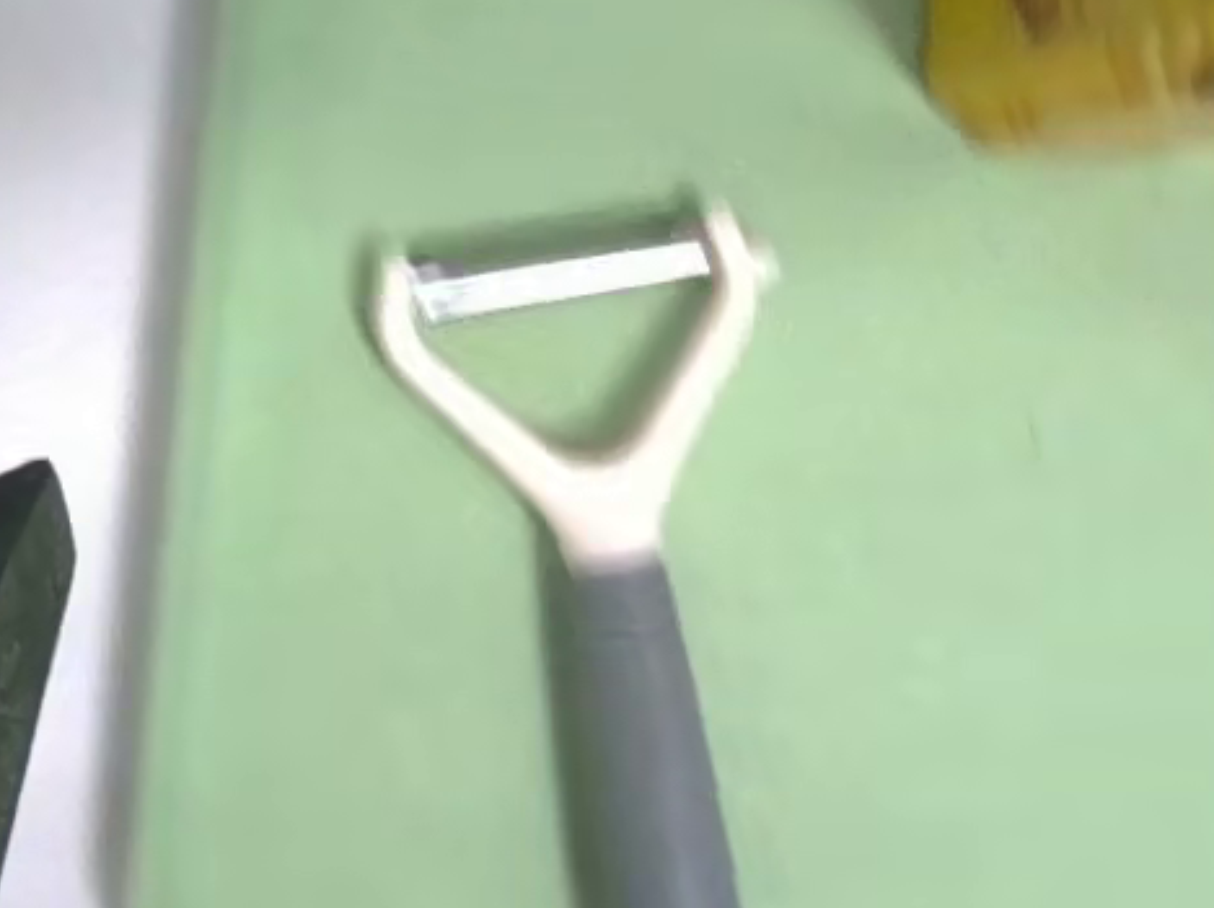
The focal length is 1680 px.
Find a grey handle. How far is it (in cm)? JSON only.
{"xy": [632, 723], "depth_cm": 28.8}
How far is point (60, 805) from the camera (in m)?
0.286
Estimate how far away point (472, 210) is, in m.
0.289
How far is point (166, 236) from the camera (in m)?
0.280
